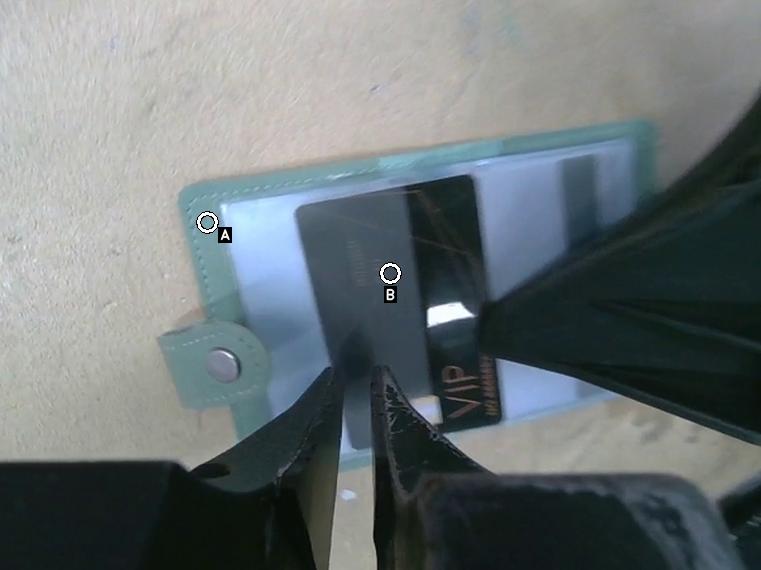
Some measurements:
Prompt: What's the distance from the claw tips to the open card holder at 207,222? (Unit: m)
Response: 0.063 meters

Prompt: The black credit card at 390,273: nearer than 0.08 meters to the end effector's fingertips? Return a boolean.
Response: True

